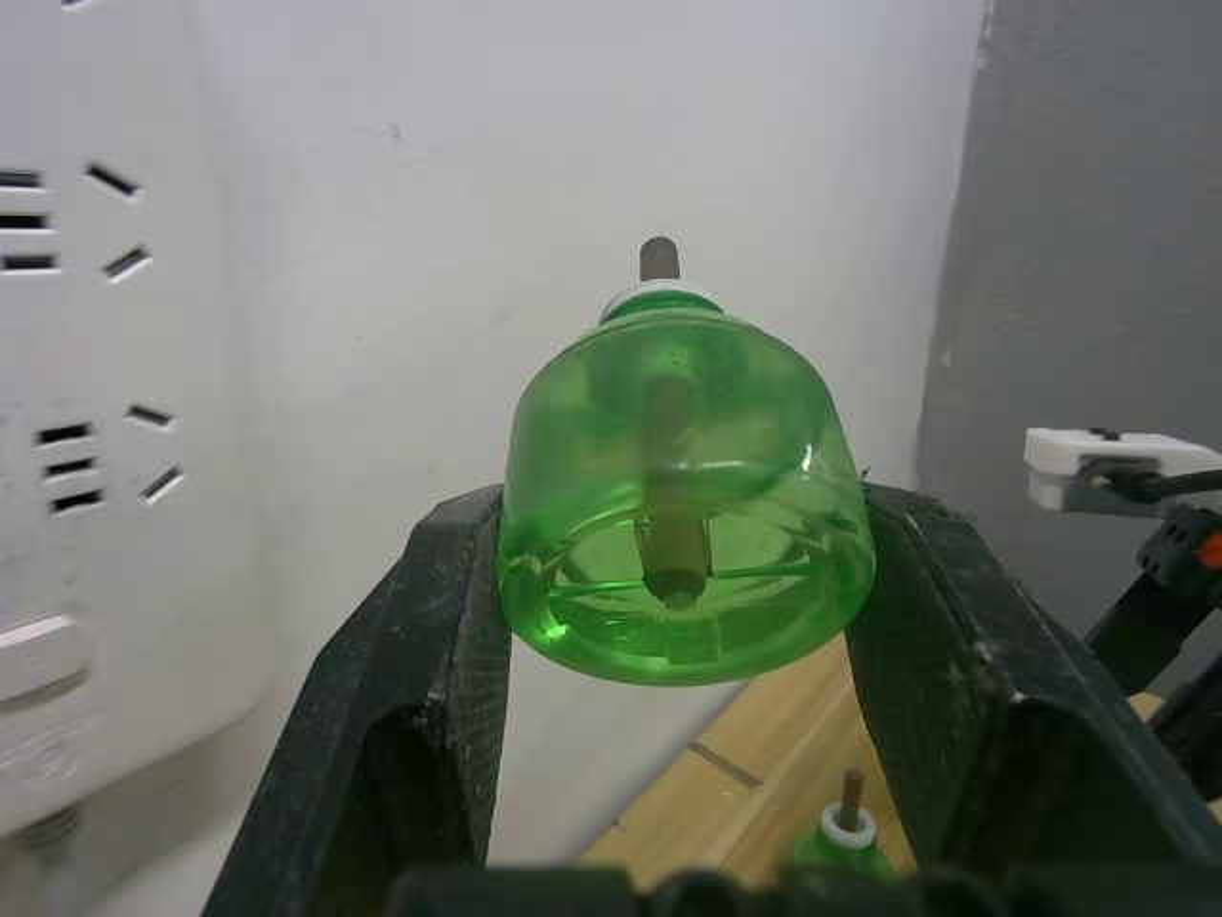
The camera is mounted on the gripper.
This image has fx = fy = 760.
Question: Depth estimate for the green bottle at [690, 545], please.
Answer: Depth: 7.8 cm.

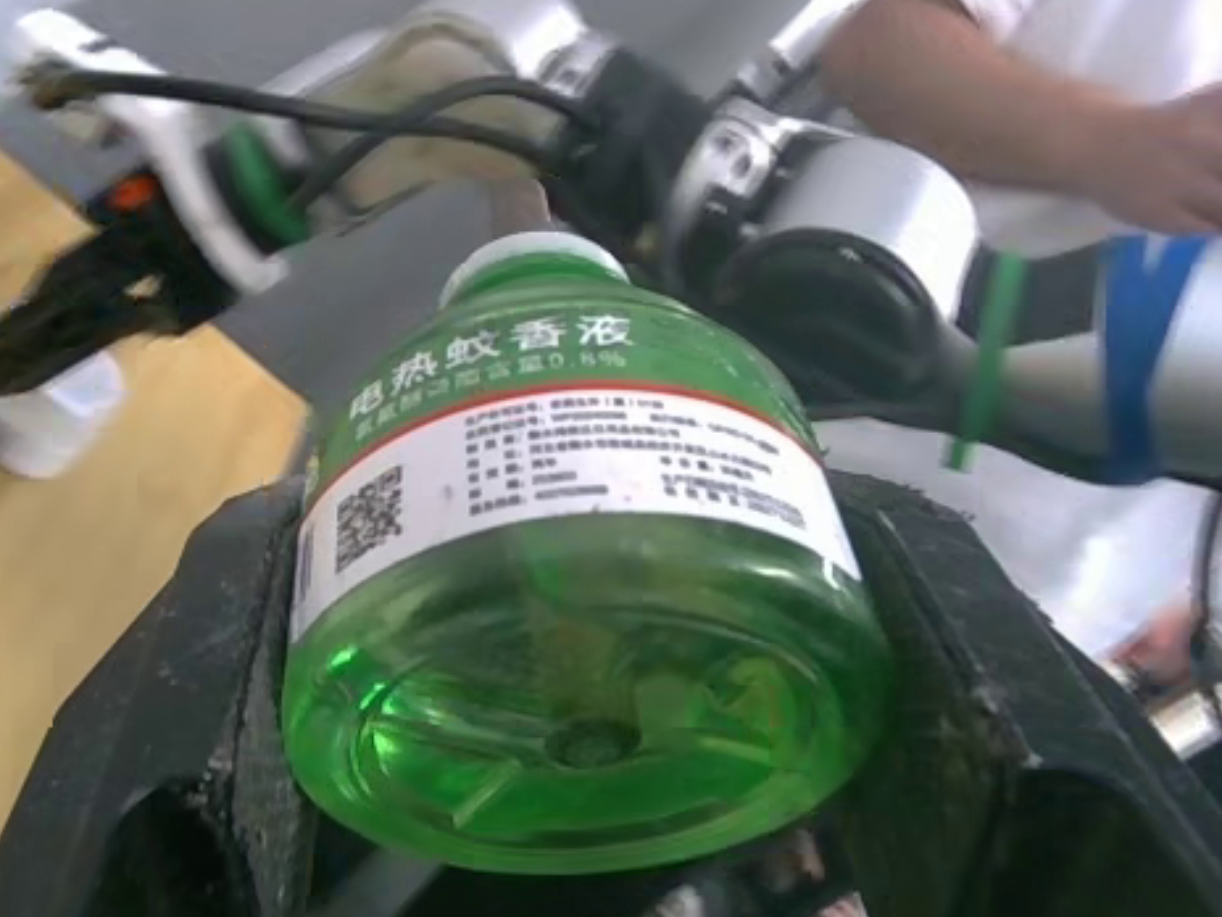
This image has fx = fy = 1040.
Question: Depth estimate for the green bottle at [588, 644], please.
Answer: Depth: 6.4 cm.

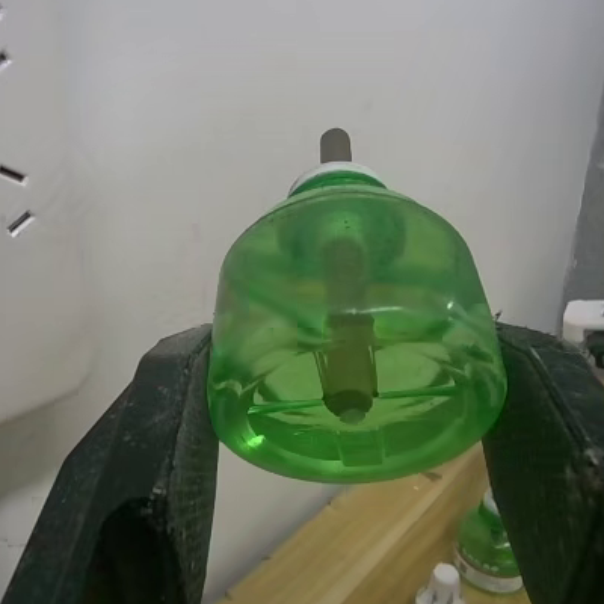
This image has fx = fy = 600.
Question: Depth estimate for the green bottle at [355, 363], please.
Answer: Depth: 7.7 cm.

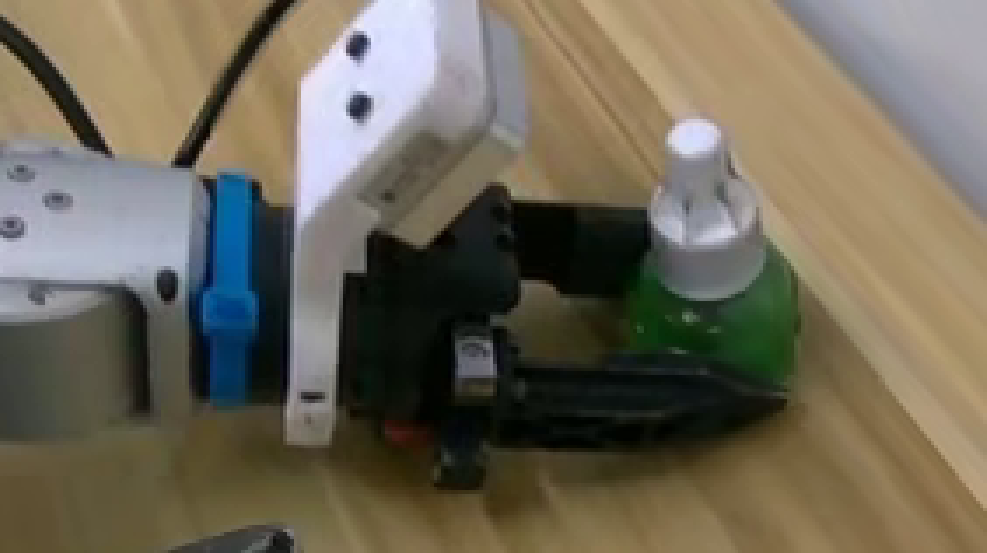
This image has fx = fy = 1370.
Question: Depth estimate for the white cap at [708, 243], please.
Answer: Depth: 34.6 cm.

